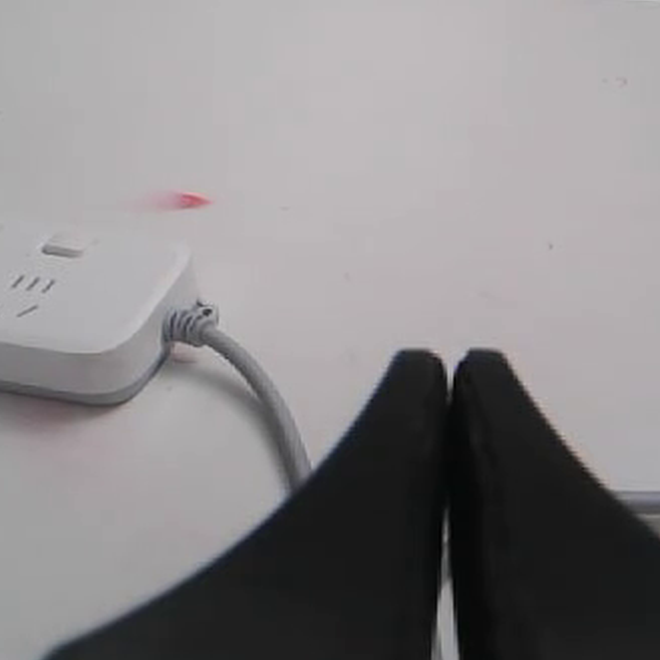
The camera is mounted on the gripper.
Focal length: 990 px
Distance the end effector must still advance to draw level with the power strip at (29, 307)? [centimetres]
21.7
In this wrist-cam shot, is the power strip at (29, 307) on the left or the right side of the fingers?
left
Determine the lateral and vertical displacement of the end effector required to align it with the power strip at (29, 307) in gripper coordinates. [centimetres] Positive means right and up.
-14.3, -8.7
